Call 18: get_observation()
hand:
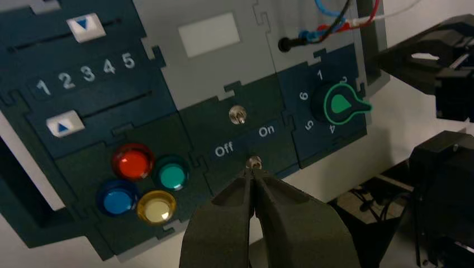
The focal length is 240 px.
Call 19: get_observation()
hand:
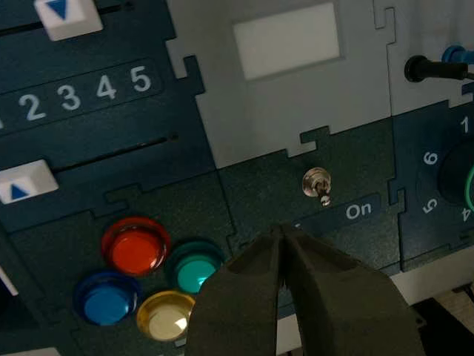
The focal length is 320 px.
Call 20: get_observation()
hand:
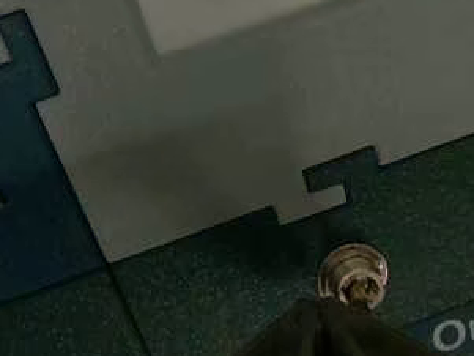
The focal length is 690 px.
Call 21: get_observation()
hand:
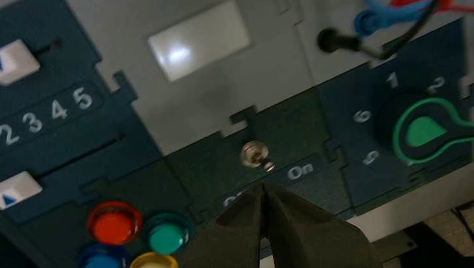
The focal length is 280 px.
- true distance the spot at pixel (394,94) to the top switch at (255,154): 9.8cm
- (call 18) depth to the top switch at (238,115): 22.7cm
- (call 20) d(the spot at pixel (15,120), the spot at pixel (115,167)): 2.1cm
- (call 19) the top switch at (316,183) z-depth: 17.0cm
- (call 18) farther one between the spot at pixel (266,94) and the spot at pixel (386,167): the spot at pixel (386,167)
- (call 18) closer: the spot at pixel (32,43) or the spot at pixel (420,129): the spot at pixel (32,43)
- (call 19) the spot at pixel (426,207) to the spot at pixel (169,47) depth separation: 5.5cm
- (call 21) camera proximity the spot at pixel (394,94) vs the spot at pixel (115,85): the spot at pixel (115,85)
